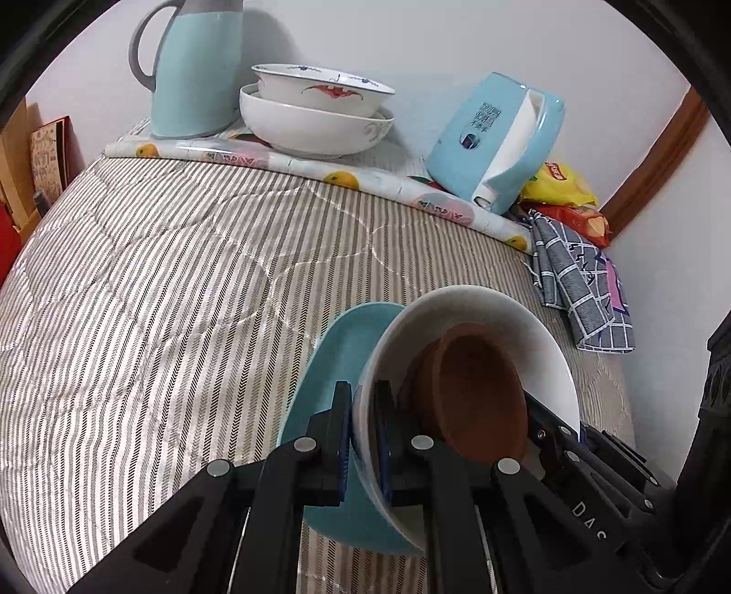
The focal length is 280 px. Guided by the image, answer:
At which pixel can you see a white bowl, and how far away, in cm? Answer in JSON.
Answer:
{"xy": [526, 334], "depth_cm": 13.5}

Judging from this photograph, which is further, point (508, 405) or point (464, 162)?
point (464, 162)

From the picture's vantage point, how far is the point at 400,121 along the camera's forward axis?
0.380 m

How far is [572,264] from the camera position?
0.907 ft

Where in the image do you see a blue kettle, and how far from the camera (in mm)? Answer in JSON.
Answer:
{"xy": [494, 142], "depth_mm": 269}

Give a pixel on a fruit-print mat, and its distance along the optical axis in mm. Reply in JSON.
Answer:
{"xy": [297, 165], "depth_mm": 261}

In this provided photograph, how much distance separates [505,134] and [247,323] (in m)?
0.348

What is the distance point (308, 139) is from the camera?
9.47 inches

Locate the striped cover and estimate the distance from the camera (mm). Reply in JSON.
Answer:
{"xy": [160, 297], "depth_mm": 169}

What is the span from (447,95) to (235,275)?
42.2 cm

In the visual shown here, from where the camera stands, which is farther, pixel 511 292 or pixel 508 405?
pixel 511 292

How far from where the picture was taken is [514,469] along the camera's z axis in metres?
0.063

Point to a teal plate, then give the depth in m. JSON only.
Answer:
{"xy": [334, 347], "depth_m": 0.150}

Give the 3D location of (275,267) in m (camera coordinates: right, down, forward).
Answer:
(-0.068, -0.039, 0.213)

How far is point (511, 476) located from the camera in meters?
0.061

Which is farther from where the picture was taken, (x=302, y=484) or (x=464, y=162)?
(x=464, y=162)

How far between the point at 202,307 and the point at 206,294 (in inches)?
0.42

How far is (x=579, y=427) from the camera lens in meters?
0.106

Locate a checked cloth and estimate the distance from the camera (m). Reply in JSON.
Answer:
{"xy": [580, 288], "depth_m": 0.266}

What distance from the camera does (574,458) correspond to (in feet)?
0.250

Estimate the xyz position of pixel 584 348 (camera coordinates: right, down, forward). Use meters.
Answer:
(0.314, 0.044, 0.302)

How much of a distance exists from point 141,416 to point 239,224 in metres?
0.174

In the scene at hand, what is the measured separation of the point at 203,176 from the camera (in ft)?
0.780
